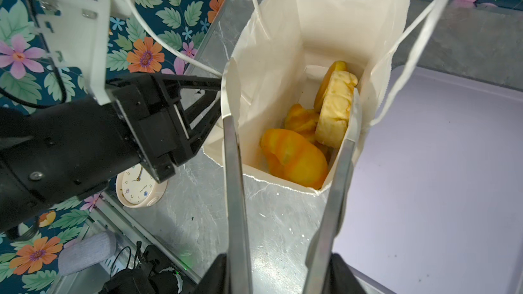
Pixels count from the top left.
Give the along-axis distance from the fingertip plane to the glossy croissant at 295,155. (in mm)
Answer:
181
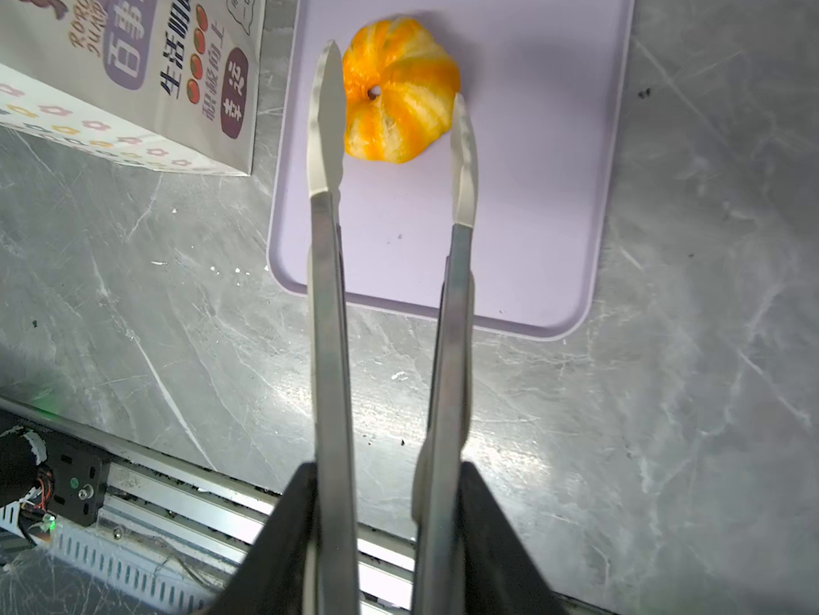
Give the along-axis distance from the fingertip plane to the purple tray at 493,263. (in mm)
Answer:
212
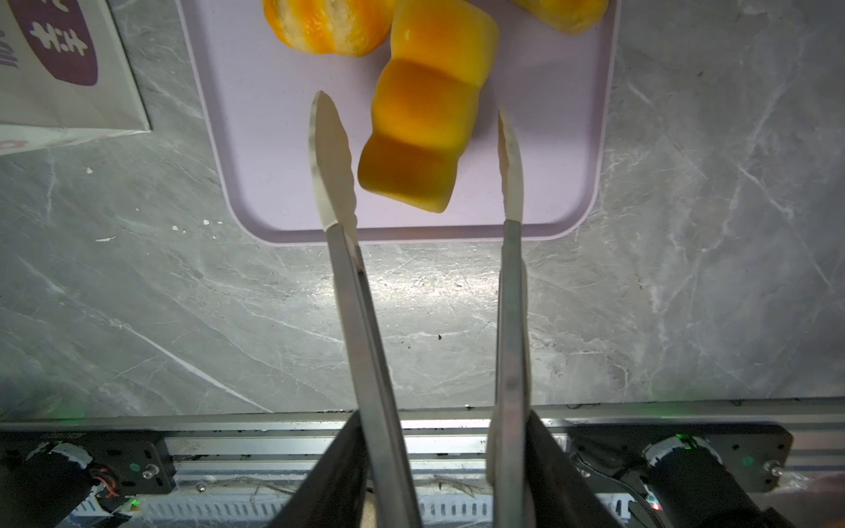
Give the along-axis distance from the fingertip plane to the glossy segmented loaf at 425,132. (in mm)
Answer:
89
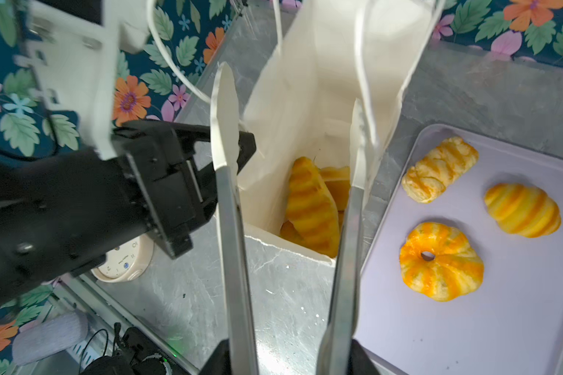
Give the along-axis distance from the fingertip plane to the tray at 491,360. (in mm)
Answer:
158
